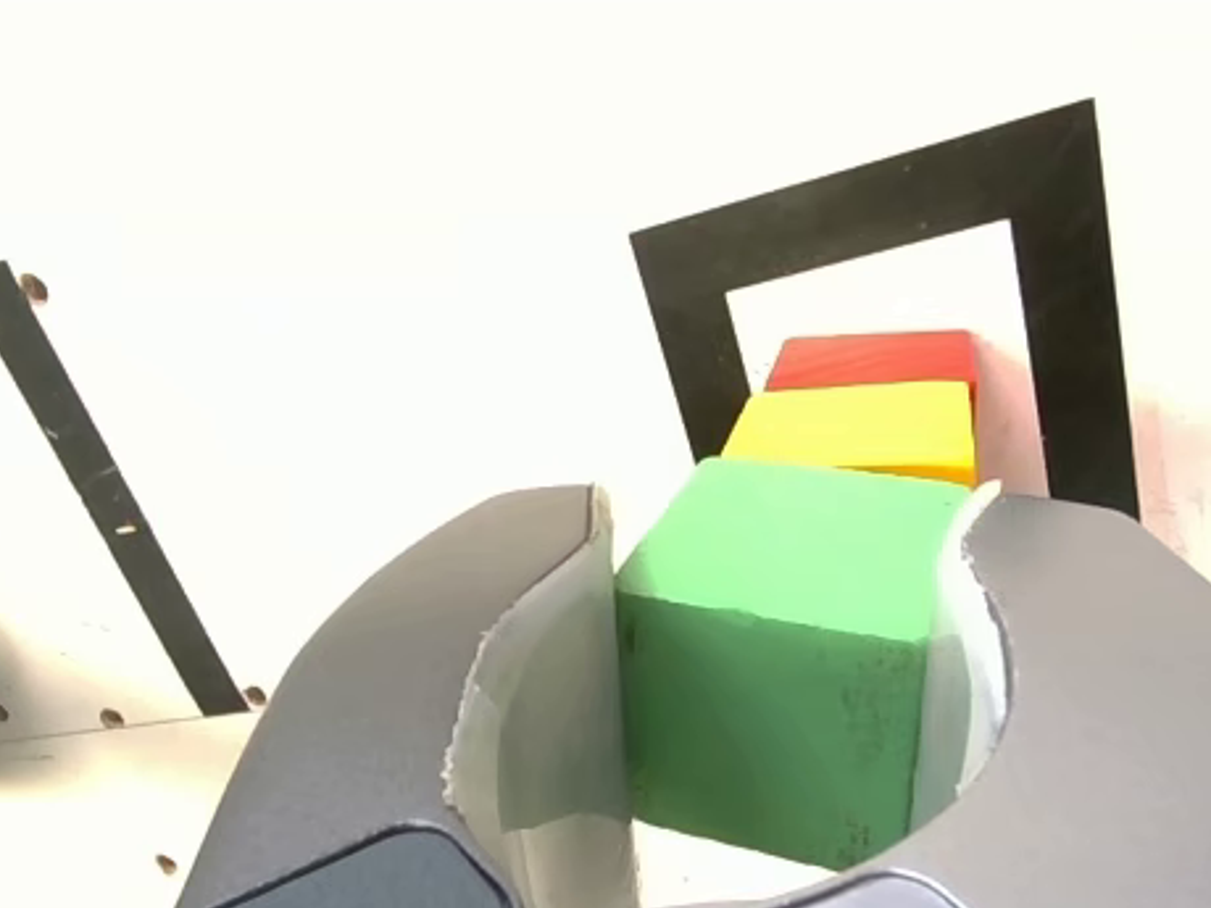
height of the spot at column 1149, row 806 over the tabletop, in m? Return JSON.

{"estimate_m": 0.178}

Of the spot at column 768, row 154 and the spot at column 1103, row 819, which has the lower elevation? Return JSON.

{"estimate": "spot at column 768, row 154"}

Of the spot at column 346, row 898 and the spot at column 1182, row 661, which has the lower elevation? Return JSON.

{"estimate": "spot at column 1182, row 661"}

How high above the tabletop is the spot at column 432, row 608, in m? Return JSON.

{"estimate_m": 0.161}

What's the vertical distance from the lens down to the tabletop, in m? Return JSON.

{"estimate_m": 0.236}

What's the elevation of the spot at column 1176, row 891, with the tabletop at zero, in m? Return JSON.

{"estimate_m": 0.185}

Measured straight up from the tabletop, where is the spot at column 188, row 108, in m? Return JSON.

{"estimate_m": 0.000}

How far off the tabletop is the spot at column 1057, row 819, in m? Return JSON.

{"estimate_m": 0.181}

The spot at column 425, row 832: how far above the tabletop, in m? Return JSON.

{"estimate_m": 0.186}

